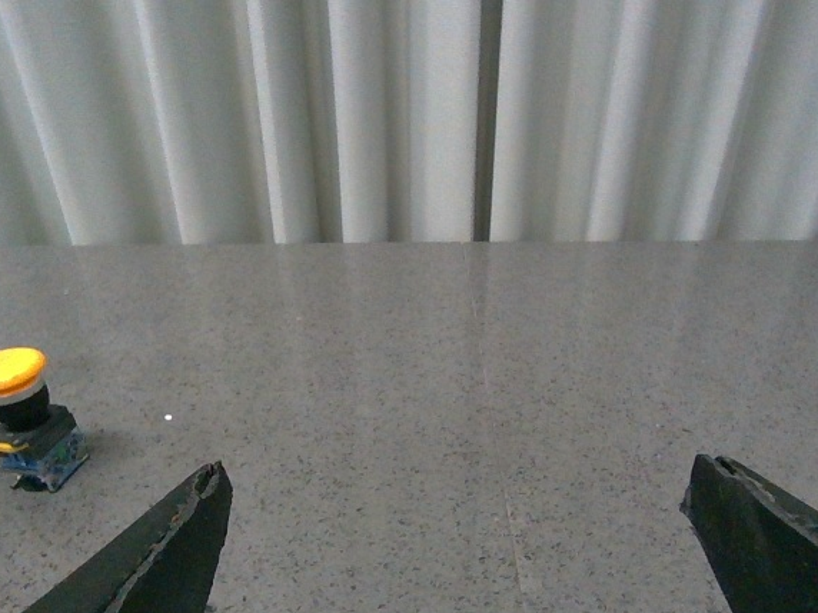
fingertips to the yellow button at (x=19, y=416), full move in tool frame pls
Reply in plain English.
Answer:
In the end effector's own frame, reaching the yellow button at (x=19, y=416) takes a move of 20.5cm to the left, 10.7cm down and 16.0cm forward.
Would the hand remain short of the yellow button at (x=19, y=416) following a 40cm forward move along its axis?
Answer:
no
